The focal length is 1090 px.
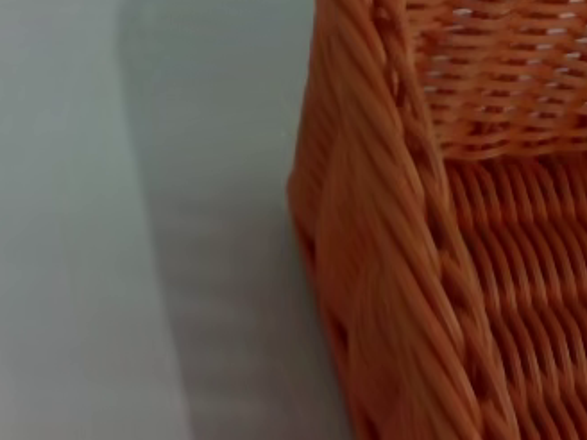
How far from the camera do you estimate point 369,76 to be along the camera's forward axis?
0.18 meters

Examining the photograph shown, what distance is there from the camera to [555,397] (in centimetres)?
28.3

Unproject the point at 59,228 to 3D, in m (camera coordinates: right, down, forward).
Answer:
(-0.055, 0.002, 0.255)

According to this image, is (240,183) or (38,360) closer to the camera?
(38,360)

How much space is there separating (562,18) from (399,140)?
111 mm

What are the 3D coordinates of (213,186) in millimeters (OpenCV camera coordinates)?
(-21, -9, 280)

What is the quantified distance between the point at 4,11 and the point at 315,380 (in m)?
0.12

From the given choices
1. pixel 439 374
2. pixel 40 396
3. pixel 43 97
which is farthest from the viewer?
pixel 43 97

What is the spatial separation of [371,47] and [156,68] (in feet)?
0.38

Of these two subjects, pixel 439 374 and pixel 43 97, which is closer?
pixel 439 374

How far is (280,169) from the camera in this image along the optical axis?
0.958ft

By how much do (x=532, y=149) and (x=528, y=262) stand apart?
0.04m

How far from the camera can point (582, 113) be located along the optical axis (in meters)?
0.31

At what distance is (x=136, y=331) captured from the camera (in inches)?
9.94

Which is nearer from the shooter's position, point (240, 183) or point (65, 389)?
point (65, 389)

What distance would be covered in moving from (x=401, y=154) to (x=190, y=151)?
11.1cm

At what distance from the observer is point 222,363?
0.849 feet

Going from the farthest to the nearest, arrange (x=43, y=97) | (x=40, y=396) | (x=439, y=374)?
(x=43, y=97) → (x=40, y=396) → (x=439, y=374)

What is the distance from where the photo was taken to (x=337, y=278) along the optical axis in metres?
0.24

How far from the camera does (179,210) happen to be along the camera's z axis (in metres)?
0.27

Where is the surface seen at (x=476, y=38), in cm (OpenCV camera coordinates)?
(4.5, -4.4, 26.5)

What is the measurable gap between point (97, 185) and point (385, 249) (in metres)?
0.11

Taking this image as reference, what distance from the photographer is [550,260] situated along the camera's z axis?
30.3 centimetres
